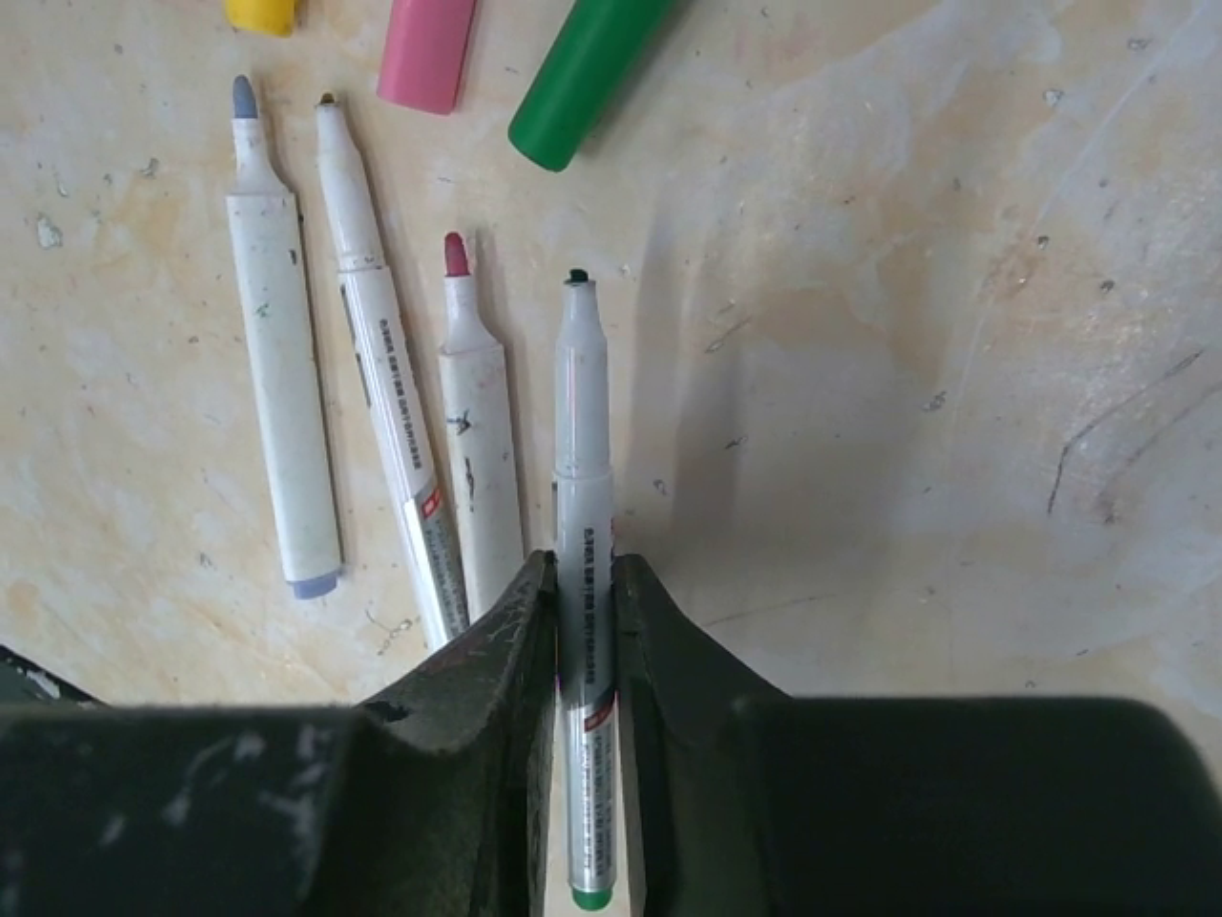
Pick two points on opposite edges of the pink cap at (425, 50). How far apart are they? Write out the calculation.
Actual size ≈ 1.2 cm
Opposite edges: (386, 43), (463, 58)
Size in pixels = √((463 - 386)² + (58 - 43)²) = 78 px
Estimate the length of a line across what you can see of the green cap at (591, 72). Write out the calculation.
Actual size ≈ 1.1 cm
Opposite edges: (552, 46), (615, 88)
Size in pixels = √((615 - 552)² + (88 - 46)²) = 76 px
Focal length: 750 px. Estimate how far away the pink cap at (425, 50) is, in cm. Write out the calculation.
Distance = focal length × actual size / size in pixels = 750 × 1.2 / 78 = 11.5 cm
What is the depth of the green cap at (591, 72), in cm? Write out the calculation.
Distance = focal length × actual size / size in pixels = 750 × 1.1 / 76 = 10.9 cm
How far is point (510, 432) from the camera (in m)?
0.146
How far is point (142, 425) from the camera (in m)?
0.194
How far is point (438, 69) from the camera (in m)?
0.122
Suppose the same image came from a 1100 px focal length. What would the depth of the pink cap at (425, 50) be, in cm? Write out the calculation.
Distance = focal length × actual size / size in pixels = 1100 × 1.2 / 78 = 16.9 cm
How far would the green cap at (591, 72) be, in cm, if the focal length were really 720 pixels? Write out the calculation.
Distance = focal length × actual size / size in pixels = 720 × 1.1 / 76 = 10.4 cm
